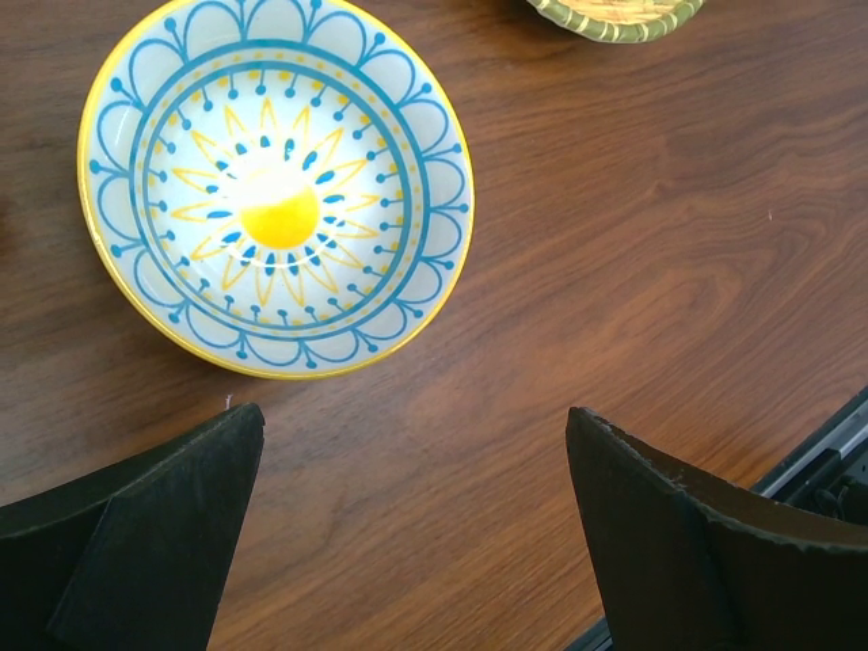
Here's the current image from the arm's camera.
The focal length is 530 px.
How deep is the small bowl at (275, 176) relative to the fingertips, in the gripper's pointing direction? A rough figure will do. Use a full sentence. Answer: In the pointing direction, the distance still to close between the jaws and the small bowl at (275, 176) is 10 centimeters.
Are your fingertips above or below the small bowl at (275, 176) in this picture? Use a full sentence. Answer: In the picture, the fingertips are below the small bowl at (275, 176).
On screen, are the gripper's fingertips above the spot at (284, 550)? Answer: Yes.
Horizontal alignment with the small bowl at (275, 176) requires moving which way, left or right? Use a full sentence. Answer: To center on the small bowl at (275, 176), the arm must translate left.
